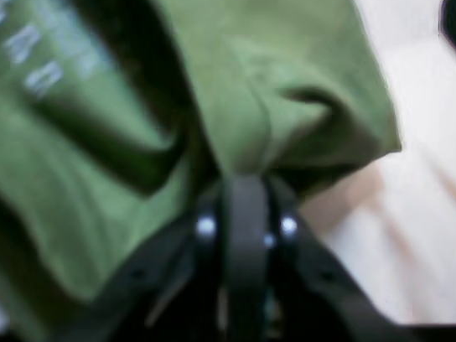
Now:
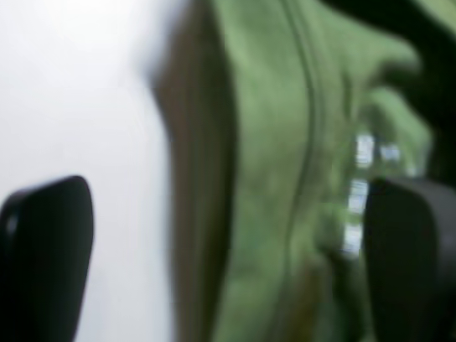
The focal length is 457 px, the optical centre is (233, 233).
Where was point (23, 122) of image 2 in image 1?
out of view
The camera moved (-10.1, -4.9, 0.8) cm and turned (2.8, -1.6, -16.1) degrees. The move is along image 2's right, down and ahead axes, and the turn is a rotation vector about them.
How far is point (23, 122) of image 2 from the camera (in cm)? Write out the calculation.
In image 1: out of view, so can't triangulate
Depth ~ 13.2 cm
